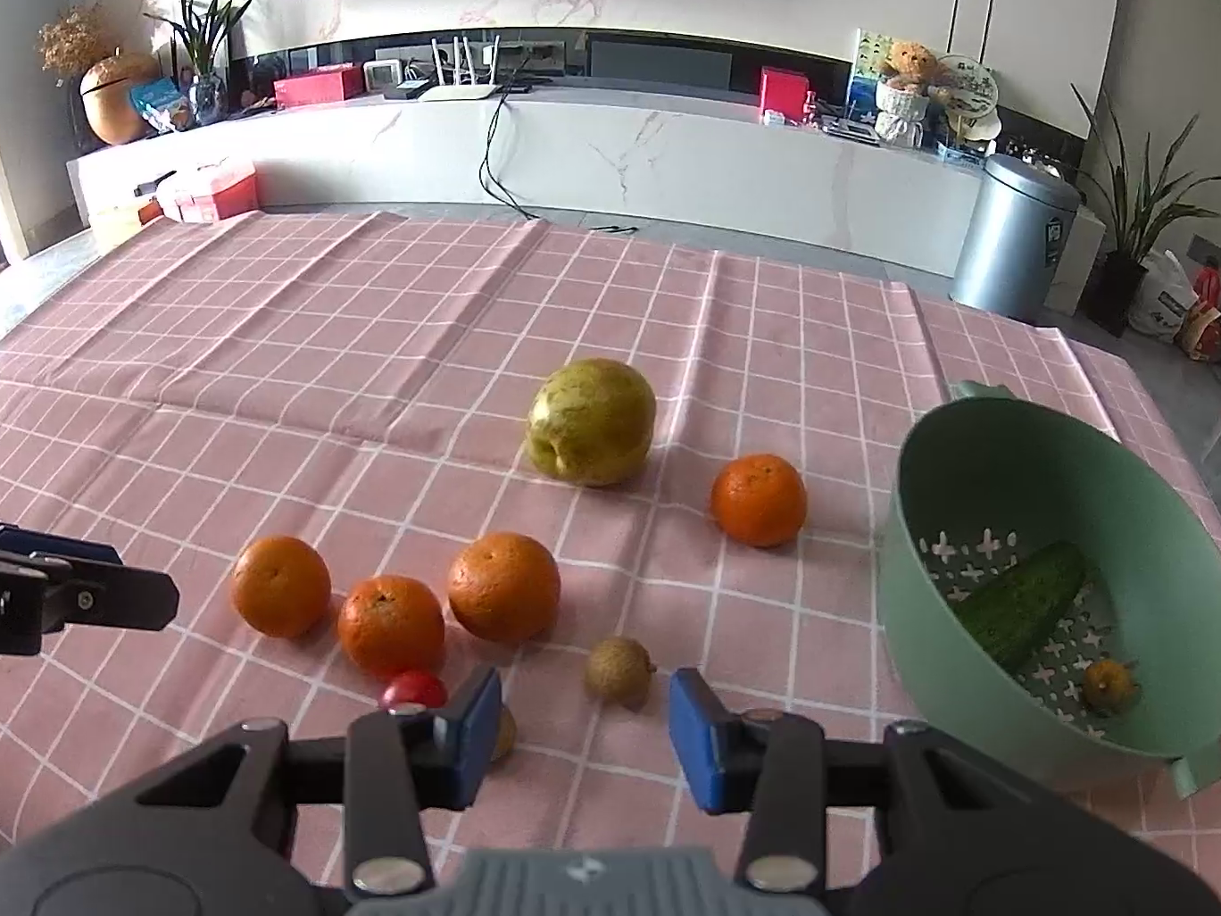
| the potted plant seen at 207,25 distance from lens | 1452 millimeters. |
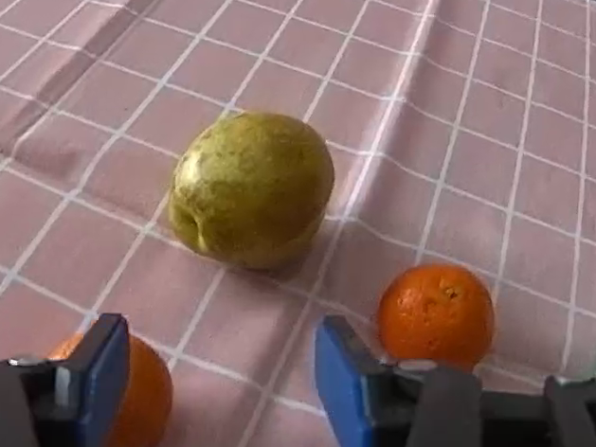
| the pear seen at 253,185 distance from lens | 263 millimeters. |
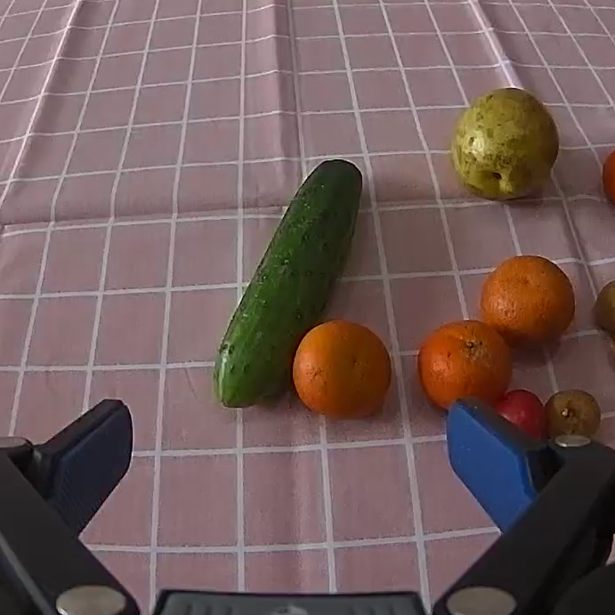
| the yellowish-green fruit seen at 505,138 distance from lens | 343 millimeters. |
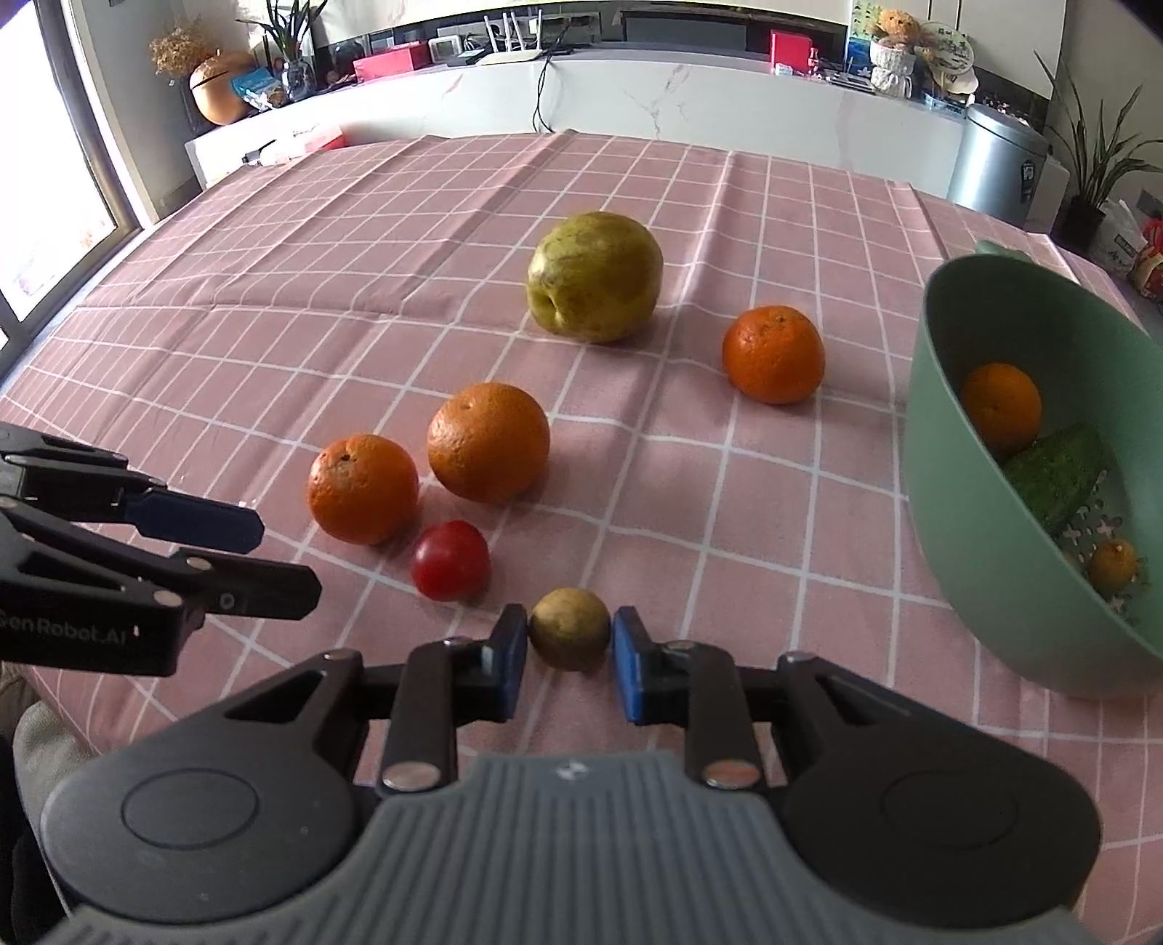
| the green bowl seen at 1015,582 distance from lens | 113 millimeters. |
